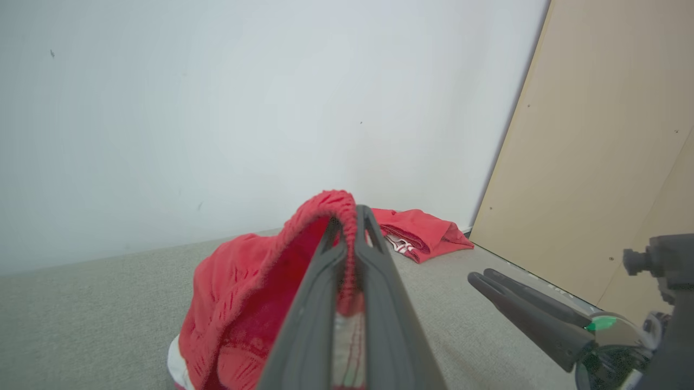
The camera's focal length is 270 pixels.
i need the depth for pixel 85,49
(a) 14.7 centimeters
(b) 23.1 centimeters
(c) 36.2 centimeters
(c)
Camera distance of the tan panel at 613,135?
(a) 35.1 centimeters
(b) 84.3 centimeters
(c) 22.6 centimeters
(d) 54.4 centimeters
(b)
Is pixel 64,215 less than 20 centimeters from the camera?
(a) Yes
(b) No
(b)
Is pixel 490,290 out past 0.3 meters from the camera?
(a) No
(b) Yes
(a)
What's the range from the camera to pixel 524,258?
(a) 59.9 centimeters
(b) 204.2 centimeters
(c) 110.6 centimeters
(c)
